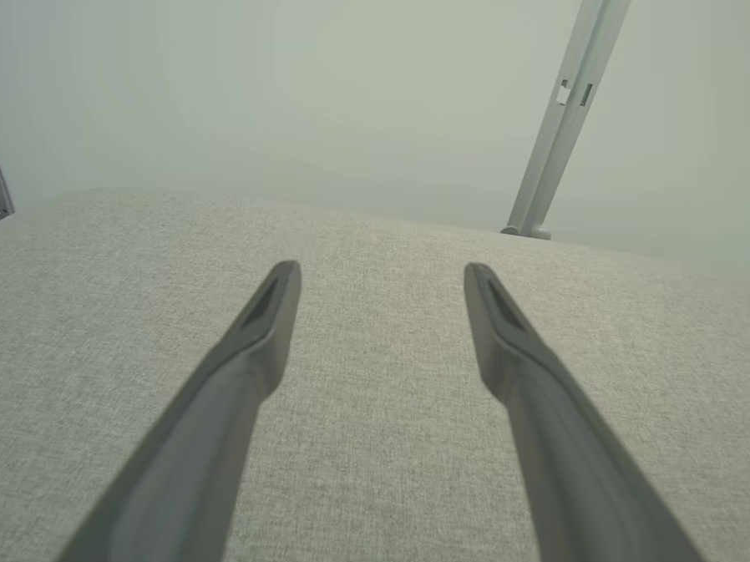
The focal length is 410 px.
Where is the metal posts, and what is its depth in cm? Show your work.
Location: (563, 134)
Endpoints: (551, 92), (591, 106)
Size in pixels = sqrt((591 - 551)**2 + (106 - 92)**2) = 42 px
Actual size ~ 7.1 cm
Distance from the camera = focal length * actual size / size in pixels = 410 * 7.1 / 42 = 69.3 cm
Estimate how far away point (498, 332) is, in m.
0.083
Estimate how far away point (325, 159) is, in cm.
71.2
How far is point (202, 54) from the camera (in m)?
0.629
